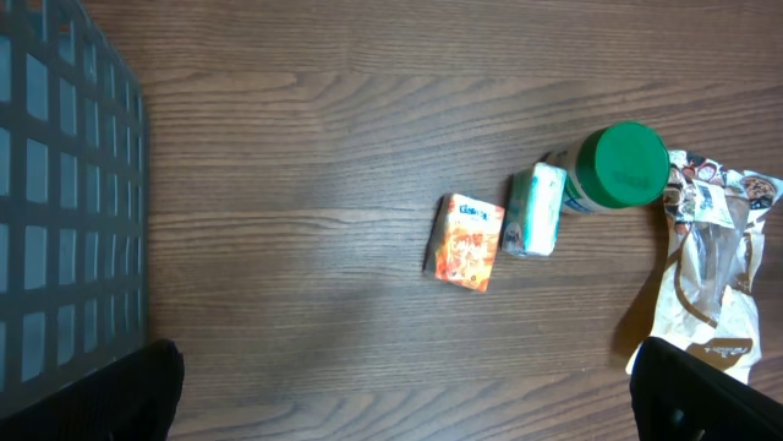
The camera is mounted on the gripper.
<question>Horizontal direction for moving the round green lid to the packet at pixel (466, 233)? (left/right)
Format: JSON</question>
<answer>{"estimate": "left"}</answer>
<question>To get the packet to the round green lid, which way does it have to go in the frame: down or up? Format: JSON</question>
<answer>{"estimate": "up"}</answer>
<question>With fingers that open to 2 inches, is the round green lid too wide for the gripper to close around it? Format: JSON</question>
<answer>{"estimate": true}</answer>
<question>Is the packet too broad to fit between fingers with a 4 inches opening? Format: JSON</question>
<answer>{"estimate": false}</answer>
